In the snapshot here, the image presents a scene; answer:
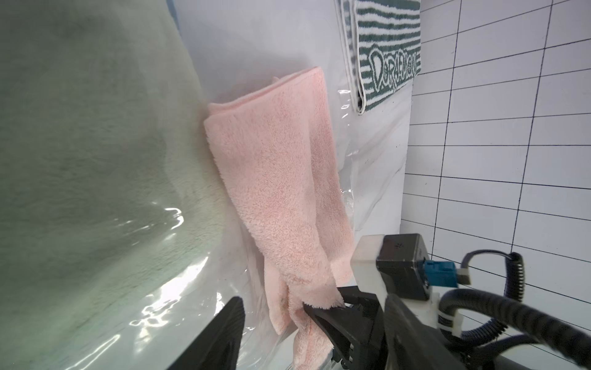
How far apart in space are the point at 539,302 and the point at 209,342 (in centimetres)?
73.4

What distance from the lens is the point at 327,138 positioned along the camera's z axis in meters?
0.24

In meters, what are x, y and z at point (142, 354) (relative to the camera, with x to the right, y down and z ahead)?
(-0.120, 0.118, 0.154)

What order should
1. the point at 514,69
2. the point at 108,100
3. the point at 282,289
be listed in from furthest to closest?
the point at 514,69
the point at 282,289
the point at 108,100

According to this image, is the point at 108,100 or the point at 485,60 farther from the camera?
the point at 485,60

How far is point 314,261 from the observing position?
192 millimetres

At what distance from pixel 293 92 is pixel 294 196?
8.5 centimetres

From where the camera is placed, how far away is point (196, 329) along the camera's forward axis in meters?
0.19

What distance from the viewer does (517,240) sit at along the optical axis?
1.611 feet

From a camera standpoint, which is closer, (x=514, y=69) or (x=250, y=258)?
(x=250, y=258)

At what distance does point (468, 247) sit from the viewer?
0.55 metres

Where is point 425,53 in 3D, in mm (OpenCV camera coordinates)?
(345, -350, 587)

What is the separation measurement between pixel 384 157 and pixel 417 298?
0.39 m

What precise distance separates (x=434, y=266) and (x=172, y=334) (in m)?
0.21

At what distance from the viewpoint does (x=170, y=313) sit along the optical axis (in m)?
0.17

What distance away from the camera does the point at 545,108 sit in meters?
0.45

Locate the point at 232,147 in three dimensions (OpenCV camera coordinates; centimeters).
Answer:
(-5.0, -2.4, 14.5)

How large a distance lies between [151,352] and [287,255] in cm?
12.4

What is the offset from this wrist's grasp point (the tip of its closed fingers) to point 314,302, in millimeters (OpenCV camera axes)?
(10, 56, 106)

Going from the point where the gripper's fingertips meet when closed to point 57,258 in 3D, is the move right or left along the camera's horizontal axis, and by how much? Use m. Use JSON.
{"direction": "left", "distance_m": 0.127}

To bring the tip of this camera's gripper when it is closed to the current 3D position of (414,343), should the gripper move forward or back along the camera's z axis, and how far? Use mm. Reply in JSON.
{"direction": "back", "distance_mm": 28}

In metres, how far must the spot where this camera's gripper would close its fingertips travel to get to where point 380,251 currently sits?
0.07

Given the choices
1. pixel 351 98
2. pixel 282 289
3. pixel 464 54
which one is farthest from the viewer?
pixel 464 54

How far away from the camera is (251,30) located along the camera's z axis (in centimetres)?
19.0

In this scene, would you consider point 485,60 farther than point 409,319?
Yes

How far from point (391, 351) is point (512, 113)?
2.101 feet

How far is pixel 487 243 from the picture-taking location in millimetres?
526
